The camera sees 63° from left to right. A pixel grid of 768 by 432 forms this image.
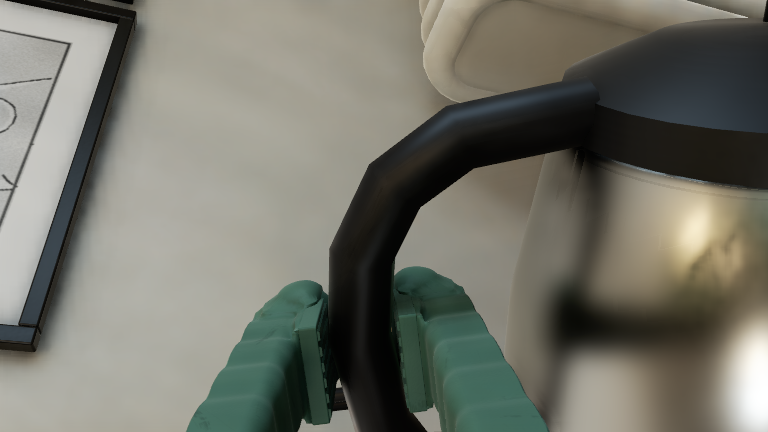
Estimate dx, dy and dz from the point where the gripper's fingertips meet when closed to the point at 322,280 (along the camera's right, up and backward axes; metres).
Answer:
(-0.057, -0.025, -0.425)

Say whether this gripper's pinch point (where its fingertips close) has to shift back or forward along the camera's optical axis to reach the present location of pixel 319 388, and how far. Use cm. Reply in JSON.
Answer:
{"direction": "back", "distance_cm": 3.4}

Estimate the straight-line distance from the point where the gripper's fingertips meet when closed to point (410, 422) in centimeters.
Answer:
3.8

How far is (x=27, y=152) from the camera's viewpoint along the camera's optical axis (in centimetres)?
62.8

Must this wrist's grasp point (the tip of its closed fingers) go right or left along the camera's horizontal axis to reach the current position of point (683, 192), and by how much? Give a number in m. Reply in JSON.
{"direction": "right", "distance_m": 0.086}

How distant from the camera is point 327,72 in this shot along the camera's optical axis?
82.2cm

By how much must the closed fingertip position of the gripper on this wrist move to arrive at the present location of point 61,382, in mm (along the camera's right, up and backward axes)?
(-265, -98, -301)

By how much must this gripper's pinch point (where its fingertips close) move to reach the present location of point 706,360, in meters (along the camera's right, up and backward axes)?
(0.095, 0.003, 0.058)

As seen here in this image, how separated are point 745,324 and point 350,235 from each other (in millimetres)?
111

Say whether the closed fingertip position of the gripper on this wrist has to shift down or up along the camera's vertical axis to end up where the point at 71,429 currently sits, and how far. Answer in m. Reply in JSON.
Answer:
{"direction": "down", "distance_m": 0.132}

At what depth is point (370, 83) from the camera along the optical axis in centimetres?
83.5

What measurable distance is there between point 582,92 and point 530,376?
0.333ft

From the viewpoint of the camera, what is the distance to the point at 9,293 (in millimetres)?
550

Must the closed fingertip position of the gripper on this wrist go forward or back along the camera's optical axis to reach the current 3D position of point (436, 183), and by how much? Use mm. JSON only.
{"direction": "back", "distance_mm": 43}

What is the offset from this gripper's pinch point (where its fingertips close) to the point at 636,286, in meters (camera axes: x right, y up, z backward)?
(0.079, 0.022, 0.050)

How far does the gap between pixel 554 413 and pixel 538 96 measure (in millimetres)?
107

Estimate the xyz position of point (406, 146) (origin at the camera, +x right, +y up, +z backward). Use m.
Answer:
(0.007, 0.021, -0.187)

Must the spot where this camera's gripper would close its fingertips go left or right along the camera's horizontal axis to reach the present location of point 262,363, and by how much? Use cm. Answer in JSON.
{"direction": "left", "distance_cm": 2.6}

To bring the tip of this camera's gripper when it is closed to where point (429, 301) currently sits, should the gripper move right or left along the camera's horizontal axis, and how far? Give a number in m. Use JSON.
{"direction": "right", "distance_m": 0.022}

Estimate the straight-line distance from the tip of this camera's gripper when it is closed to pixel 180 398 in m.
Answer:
0.383
